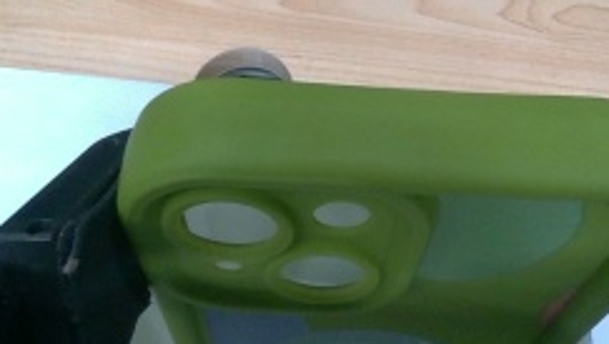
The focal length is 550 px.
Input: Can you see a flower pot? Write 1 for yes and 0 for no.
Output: 0
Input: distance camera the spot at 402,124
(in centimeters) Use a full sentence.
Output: The estimated depth of the spot at 402,124 from the camera is 6.6cm.
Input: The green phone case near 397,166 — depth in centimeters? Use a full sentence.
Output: The distance between the lens and the green phone case near 397,166 is 6.3cm.
